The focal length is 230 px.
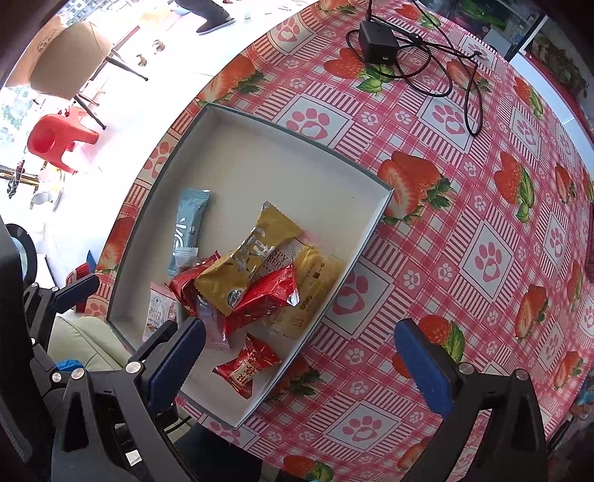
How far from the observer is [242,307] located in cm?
17.9

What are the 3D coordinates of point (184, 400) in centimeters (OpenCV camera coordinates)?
(-15.1, 19.4, 22.8)

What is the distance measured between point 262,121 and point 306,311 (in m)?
0.183

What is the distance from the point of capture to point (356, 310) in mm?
212

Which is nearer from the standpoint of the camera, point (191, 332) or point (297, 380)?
point (191, 332)

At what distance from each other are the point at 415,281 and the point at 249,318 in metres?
0.161

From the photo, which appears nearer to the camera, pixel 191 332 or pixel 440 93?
pixel 191 332

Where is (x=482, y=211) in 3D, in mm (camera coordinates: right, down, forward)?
(211, -48, 197)

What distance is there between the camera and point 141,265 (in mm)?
231

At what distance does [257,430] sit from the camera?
221mm

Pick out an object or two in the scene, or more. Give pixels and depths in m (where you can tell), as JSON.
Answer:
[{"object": "table", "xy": [446, 260], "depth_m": 0.203}, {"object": "black adapter", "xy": [377, 41]}, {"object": "red stool", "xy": [61, 141]}]

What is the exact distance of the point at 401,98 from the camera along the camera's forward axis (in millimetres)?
208

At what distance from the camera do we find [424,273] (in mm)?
205

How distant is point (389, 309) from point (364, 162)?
0.149 meters

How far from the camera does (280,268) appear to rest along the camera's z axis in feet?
0.631

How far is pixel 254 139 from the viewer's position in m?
0.221

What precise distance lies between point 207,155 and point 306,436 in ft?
1.149
